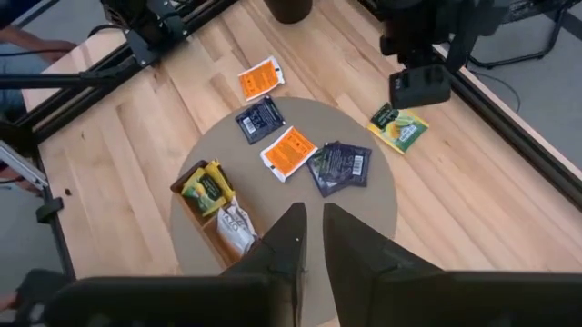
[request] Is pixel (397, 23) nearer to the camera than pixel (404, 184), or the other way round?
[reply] pixel (397, 23)
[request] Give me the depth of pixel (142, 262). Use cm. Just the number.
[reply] 50.8
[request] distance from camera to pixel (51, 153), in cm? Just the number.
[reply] 62.9
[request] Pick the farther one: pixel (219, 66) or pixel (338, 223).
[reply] pixel (219, 66)
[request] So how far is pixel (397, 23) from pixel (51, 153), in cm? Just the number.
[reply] 71.6
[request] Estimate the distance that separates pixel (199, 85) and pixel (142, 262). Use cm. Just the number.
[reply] 34.5
